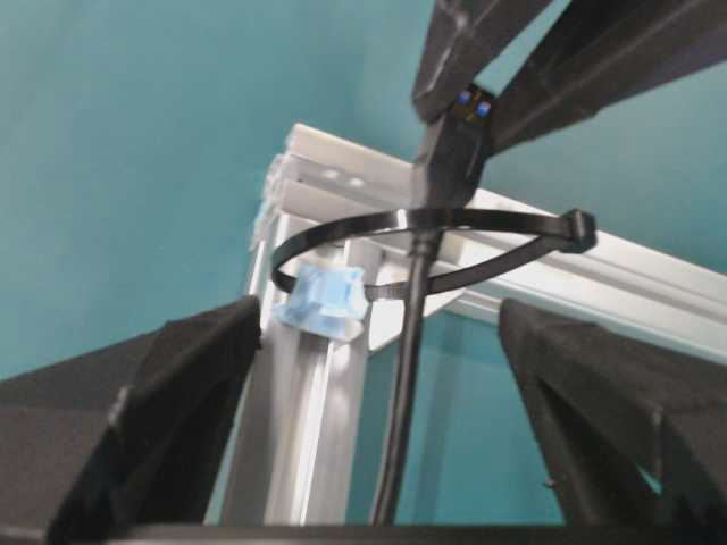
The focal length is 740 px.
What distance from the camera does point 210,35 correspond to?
0.716 ft

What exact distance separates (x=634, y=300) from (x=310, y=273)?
9.9 cm

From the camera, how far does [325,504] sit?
16.4 cm

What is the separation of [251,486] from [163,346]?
6.9 centimetres

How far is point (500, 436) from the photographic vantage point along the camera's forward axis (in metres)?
0.215

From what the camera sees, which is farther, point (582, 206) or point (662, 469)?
point (582, 206)

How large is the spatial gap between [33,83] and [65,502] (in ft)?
0.526

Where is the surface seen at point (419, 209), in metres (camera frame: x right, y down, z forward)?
(0.011, -0.013, 0.133)

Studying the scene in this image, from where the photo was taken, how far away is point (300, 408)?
0.172 meters

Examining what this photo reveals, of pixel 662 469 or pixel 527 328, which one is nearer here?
pixel 662 469

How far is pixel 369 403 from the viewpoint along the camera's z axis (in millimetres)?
202

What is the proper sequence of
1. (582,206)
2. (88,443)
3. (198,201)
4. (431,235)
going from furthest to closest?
(582,206), (198,201), (431,235), (88,443)

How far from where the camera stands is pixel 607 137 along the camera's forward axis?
0.267 metres

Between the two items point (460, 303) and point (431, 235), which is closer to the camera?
point (431, 235)

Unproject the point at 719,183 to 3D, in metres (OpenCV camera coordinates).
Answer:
(0.138, -0.038, 0.283)

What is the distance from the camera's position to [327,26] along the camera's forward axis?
0.236m

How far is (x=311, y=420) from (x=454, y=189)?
0.208 feet

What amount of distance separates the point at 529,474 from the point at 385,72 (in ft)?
0.435

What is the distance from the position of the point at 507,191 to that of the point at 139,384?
0.178 m

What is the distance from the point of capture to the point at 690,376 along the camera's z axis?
88 mm

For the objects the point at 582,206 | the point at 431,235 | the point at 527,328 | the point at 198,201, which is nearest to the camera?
the point at 527,328

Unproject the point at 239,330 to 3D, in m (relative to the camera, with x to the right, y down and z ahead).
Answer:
(-0.021, 0.008, 0.128)

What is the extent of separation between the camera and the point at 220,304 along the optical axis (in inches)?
7.67
